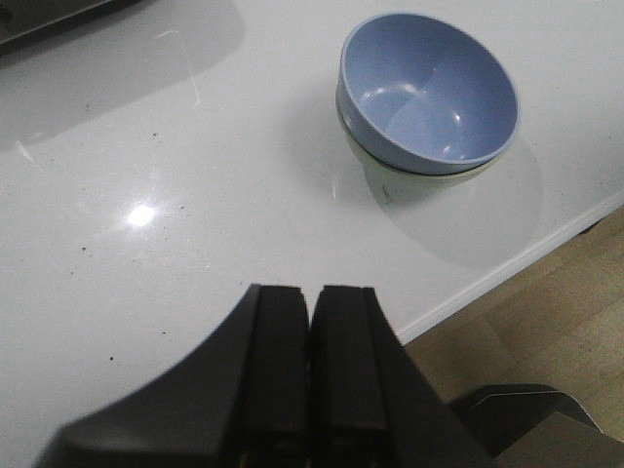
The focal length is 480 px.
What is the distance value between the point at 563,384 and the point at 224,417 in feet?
3.961

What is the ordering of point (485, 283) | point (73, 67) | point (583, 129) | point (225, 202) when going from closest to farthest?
point (485, 283) < point (225, 202) < point (583, 129) < point (73, 67)

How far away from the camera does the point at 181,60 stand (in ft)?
1.445

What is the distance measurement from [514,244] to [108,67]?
0.379m

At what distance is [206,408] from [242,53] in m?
0.417

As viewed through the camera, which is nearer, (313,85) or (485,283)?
(485,283)

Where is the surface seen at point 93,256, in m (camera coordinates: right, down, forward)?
(-0.165, 0.034, 0.361)

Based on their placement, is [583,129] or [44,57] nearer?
[583,129]

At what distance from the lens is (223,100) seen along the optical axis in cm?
42.1

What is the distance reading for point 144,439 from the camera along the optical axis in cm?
6.2

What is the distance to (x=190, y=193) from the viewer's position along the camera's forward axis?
38.3cm

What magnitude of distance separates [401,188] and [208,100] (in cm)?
18.5

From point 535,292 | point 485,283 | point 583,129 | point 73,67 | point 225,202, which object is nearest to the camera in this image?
point 485,283

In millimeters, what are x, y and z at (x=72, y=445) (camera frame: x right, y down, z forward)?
(-30, 29, 61)

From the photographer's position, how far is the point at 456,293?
13.60 inches

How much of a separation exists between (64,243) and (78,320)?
2.48 inches

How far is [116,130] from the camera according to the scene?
409 mm

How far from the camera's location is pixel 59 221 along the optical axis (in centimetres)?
37.4

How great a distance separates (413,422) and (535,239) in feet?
1.079

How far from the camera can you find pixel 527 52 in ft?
1.447

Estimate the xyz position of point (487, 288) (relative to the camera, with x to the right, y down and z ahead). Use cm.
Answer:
(12.6, 5.5, 34.7)

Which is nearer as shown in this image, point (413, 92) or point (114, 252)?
point (114, 252)

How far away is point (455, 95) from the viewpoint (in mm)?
388
